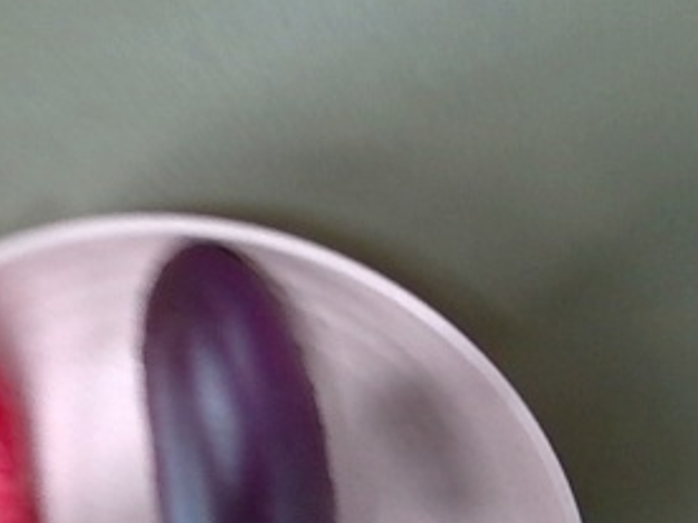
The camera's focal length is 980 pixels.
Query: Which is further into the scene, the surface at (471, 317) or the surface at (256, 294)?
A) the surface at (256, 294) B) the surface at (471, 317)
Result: B)
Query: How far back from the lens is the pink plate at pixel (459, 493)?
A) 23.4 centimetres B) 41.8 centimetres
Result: A)
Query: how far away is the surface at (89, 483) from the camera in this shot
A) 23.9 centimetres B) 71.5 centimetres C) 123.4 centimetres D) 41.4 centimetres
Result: A)
